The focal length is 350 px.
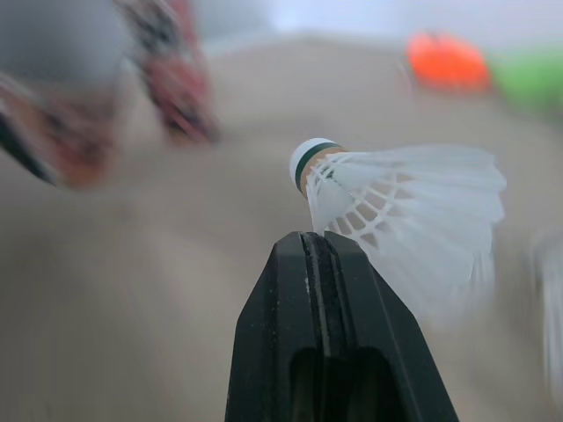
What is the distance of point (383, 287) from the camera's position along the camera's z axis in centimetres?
6.9

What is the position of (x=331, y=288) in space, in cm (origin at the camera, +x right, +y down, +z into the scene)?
(0.9, 1.5, 6.7)

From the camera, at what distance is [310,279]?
0.068 m

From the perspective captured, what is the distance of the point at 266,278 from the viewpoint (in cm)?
7.4

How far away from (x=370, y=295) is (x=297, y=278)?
0.014 meters

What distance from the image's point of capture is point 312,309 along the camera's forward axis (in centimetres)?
6.2

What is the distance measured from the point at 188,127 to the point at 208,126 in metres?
0.022

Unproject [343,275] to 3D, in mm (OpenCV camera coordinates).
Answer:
(12, 12, 67)

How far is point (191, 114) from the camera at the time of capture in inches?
14.31

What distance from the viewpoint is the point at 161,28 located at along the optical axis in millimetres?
310

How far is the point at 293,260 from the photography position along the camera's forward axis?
7.3cm

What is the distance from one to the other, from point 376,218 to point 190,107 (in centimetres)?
27.7

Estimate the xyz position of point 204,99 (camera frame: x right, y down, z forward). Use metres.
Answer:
(-0.084, -0.120, 0.369)

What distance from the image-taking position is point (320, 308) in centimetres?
6.3

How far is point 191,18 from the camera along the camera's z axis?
33.8cm
